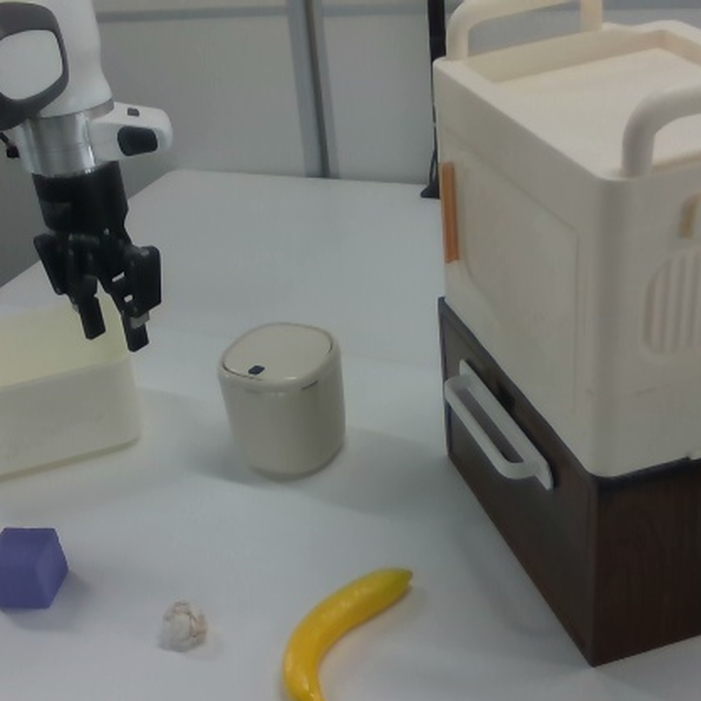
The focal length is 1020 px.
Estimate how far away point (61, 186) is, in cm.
85.7
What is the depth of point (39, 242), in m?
0.948
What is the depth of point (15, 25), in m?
0.737
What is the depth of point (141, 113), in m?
0.867
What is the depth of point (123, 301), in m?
0.917
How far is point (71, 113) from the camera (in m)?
0.823
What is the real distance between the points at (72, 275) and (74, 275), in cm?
0.2
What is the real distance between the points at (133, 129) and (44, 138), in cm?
7.3
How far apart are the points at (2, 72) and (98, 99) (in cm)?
11.4
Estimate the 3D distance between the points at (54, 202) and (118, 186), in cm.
5.6
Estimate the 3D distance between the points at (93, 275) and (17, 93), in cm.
21.3
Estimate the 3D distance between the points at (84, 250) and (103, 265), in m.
0.026
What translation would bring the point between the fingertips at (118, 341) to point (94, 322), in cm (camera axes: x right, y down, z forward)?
-2.4, -1.8, 0.8
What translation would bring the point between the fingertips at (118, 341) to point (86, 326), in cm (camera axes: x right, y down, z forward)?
-3.1, -1.4, 0.1
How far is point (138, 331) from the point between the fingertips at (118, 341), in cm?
4.5
